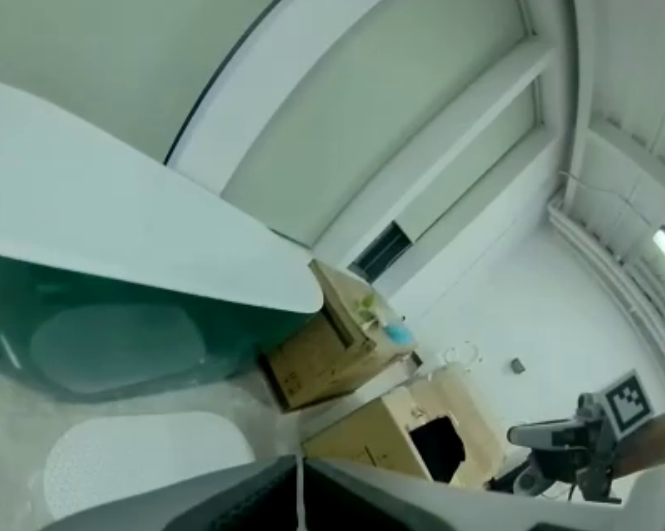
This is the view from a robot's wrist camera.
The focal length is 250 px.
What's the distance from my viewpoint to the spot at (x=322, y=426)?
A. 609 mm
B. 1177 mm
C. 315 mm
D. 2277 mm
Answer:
B
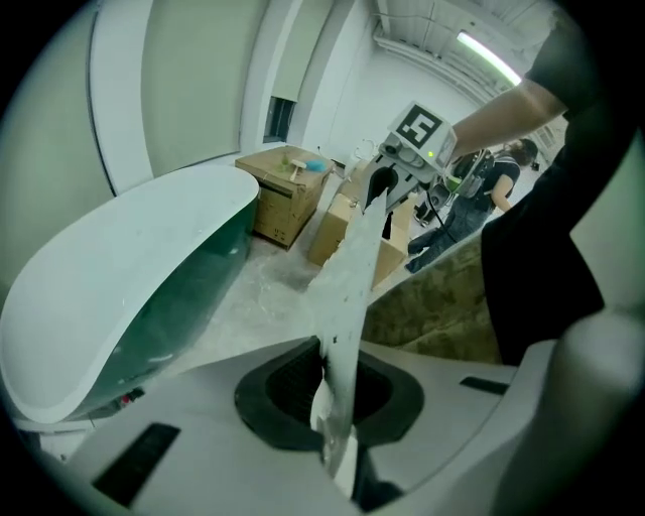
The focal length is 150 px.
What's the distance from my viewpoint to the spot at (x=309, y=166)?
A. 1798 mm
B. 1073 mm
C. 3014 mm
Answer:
B
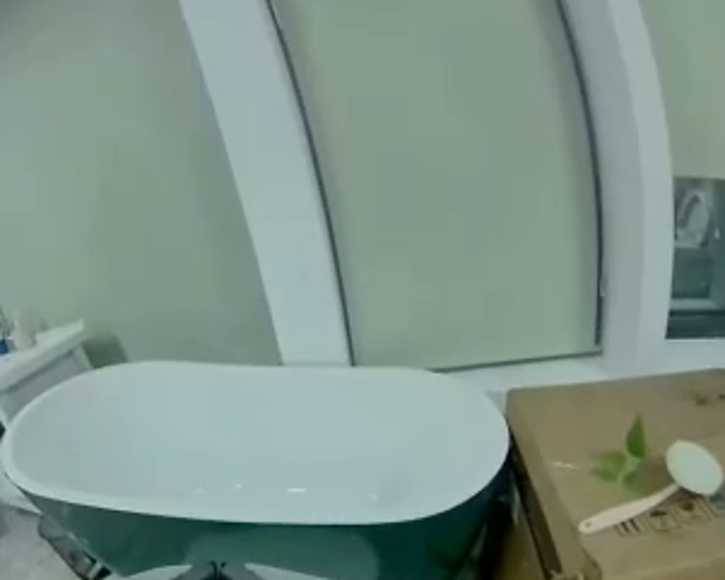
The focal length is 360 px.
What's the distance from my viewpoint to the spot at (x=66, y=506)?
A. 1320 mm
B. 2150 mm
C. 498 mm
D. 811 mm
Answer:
C
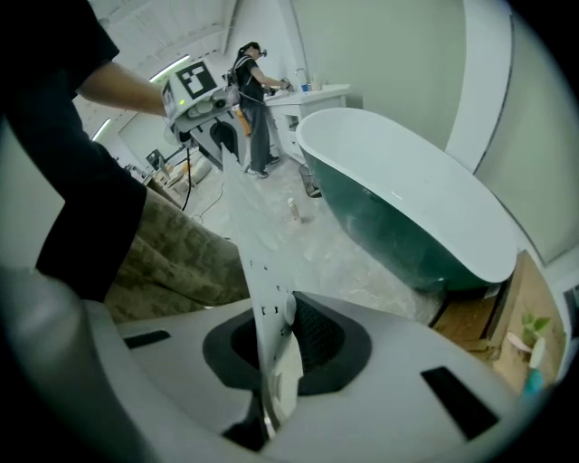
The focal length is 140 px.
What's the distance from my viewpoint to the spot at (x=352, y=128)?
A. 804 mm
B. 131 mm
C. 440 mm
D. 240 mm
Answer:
A
